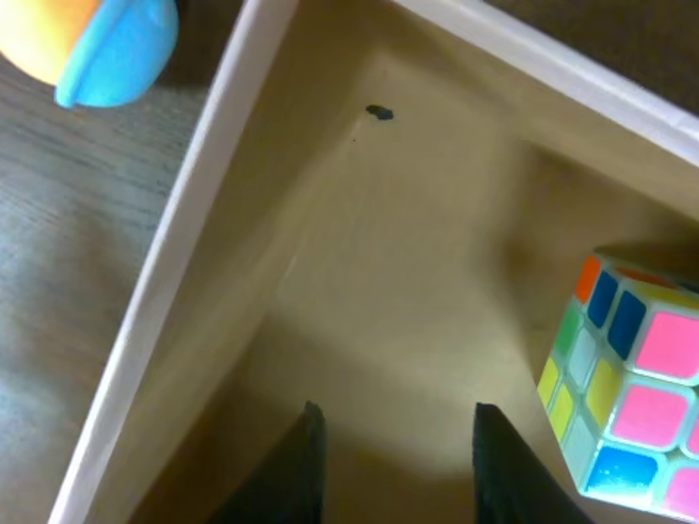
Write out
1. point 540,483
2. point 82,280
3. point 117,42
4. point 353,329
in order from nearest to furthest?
point 540,483 → point 117,42 → point 353,329 → point 82,280

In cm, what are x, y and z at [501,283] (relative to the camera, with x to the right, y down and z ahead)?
(5.5, 0.8, 16.7)

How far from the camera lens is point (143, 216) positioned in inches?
7.66

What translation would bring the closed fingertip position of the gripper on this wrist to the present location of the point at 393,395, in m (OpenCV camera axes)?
(0.010, 0.018, 0.090)

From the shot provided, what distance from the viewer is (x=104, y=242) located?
20.1cm

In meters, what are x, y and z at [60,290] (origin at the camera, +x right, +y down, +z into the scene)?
(-0.122, 0.012, 0.210)

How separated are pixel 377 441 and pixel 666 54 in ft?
0.565

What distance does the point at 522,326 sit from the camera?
0.554 feet

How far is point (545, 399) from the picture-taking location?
0.160 m

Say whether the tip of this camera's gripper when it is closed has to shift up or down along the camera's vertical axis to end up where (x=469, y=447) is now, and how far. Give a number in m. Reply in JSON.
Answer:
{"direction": "down", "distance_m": 0.039}

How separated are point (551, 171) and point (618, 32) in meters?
0.048

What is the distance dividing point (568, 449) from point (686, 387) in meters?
0.038

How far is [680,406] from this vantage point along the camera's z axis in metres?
0.109

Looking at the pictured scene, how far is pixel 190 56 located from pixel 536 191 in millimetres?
133

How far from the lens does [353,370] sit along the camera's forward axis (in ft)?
0.611

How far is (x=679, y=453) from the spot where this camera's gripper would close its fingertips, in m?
0.079

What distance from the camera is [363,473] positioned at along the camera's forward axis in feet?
0.637

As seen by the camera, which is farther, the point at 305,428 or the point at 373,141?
the point at 373,141

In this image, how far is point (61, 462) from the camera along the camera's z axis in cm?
23.1

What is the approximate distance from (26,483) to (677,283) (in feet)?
0.958

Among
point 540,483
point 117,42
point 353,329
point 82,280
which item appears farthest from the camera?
point 82,280

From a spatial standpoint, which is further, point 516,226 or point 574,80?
point 516,226

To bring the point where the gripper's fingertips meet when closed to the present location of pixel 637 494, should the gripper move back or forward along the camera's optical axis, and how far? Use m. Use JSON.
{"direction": "forward", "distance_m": 0.022}

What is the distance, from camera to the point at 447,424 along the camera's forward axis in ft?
0.601

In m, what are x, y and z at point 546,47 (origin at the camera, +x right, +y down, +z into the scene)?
(0.030, -0.033, 0.069)

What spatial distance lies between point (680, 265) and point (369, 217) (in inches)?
4.25

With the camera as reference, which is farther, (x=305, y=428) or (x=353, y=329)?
(x=353, y=329)
